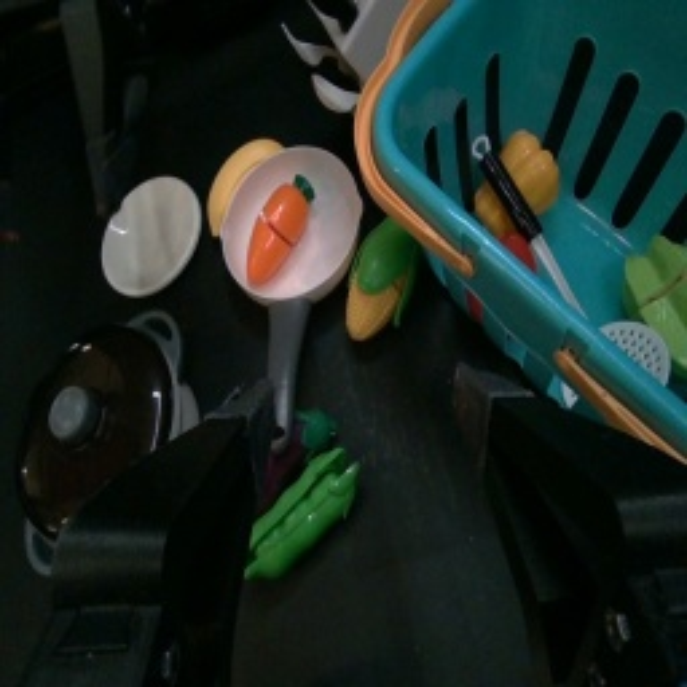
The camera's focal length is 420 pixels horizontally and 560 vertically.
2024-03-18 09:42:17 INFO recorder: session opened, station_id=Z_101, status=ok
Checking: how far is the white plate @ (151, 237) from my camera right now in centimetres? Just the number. 41
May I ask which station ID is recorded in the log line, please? Z_101
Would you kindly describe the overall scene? Toy kitchen items and play vegetables are spread over a dark surface, with a pan, a lidded pot and a pale dish among them. A teal basket holding more toys sits at the upper right, and dark gripper jaws reach in from the bottom.
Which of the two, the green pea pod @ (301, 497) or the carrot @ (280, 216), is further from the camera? carrot
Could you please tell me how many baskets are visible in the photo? There is one basket visible.
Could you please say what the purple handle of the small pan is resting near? The pan's handle is grey, not purple; it's near the green pods.
